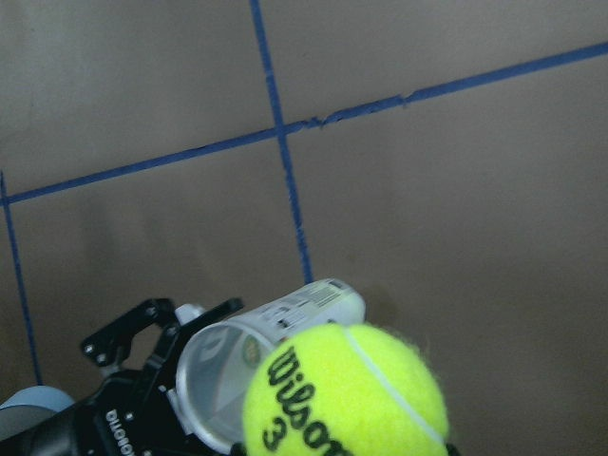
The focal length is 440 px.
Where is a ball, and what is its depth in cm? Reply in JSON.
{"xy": [340, 389], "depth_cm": 13.7}
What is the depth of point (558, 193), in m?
0.383
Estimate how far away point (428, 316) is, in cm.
42.6
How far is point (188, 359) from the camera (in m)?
0.277
